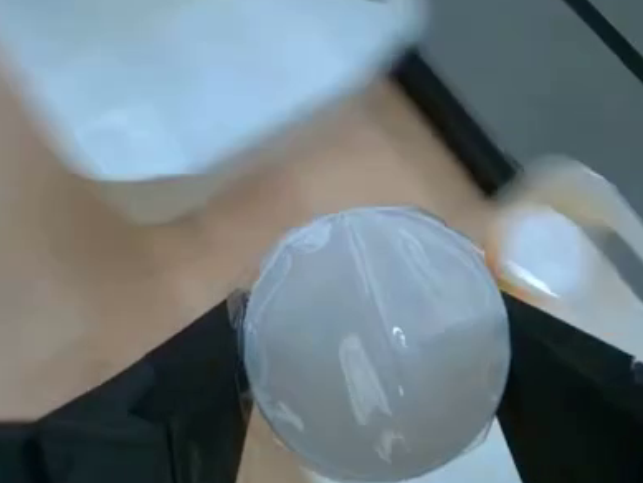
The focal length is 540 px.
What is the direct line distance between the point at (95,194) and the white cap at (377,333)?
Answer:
0.263 metres.
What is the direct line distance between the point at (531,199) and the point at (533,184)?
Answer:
0.008 metres.
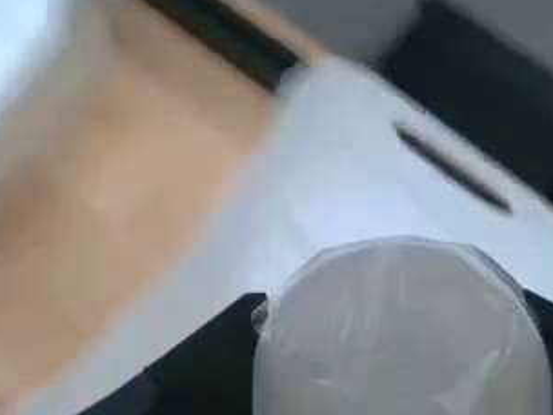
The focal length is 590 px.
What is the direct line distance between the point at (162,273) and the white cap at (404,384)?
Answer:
0.224 metres.
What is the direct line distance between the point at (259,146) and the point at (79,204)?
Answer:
0.094 metres.
